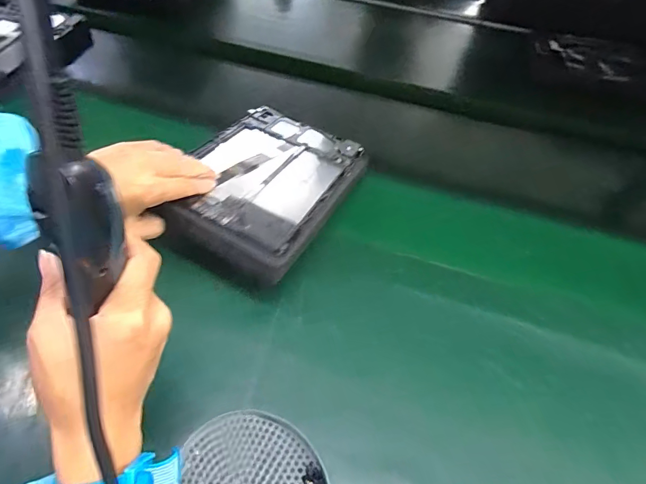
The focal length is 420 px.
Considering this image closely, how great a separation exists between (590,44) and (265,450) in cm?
84.0

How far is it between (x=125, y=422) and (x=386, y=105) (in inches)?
22.36

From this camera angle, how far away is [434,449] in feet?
1.184

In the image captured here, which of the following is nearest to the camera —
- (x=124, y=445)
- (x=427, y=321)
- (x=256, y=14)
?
(x=124, y=445)

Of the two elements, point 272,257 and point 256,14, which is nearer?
point 272,257

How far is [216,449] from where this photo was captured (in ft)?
1.055

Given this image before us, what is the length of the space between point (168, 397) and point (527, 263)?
1.259ft

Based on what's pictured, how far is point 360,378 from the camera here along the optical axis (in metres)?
0.381

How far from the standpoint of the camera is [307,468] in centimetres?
32.6

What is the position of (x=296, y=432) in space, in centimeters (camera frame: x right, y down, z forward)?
(-2.4, 14.3, 33.9)

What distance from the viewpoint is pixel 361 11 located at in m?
0.844

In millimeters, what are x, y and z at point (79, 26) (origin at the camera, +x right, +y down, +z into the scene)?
(-409, -362, 613)

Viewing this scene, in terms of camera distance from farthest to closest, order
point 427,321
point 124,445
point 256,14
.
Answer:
point 256,14 → point 427,321 → point 124,445

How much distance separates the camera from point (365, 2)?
0.855m

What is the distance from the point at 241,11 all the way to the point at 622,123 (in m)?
0.661

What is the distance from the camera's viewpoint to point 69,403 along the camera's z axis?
22.0 centimetres

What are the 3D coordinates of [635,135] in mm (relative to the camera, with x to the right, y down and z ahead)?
(439, -159, 664)

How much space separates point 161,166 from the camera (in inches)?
13.46

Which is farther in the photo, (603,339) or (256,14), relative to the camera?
(256,14)

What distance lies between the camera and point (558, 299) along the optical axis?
46.4 cm

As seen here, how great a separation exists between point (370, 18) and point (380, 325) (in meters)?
0.698

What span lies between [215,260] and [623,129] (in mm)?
629

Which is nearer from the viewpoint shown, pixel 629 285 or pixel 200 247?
pixel 200 247
